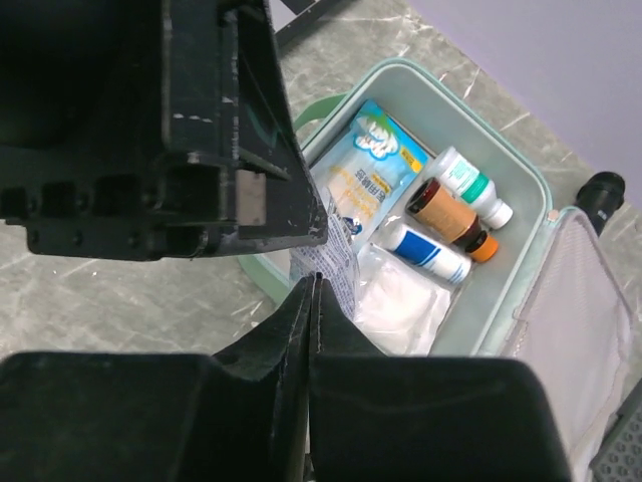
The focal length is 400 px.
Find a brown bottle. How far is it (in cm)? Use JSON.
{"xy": [431, 205], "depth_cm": 39.4}
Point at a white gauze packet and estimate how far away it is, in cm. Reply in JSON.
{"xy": [402, 305], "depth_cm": 38.0}
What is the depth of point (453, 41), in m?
0.528
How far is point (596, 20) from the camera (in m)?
0.418
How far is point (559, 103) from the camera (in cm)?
50.7
